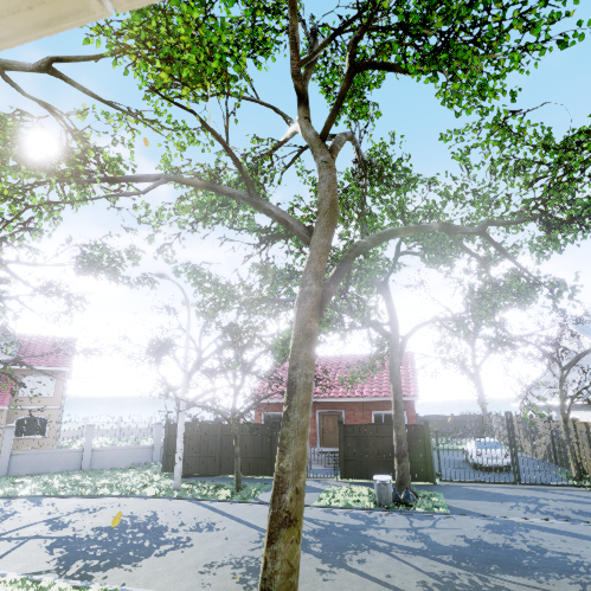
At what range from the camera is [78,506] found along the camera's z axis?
13.3m

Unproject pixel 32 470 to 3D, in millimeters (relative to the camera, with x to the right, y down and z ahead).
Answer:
(-13745, 9242, 19814)

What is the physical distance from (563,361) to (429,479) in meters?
20.9

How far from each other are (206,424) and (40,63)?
15647 mm

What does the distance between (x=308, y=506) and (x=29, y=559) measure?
7954mm

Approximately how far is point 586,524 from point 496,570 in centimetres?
532

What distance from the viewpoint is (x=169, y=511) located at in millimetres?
12474

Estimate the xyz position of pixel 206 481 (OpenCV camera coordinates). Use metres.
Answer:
(-4.02, 8.51, 16.99)

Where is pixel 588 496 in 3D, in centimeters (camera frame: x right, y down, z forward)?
(1057, 729, 1310)

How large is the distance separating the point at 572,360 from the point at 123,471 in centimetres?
2337

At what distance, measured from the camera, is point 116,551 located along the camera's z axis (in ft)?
29.3

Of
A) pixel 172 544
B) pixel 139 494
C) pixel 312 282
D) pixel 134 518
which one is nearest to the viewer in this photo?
pixel 312 282

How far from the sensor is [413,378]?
23.1 meters

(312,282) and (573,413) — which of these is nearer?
(312,282)

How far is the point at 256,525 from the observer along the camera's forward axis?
35.3 feet

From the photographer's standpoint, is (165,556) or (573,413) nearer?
(165,556)

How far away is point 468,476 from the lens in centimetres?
1678

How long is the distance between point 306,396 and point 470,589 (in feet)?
16.5

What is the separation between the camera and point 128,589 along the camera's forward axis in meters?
7.04

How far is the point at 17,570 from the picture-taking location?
7995mm

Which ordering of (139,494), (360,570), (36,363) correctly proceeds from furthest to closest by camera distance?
(36,363), (139,494), (360,570)

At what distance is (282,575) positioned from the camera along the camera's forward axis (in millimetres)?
5090

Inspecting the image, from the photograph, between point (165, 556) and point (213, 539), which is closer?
point (165, 556)
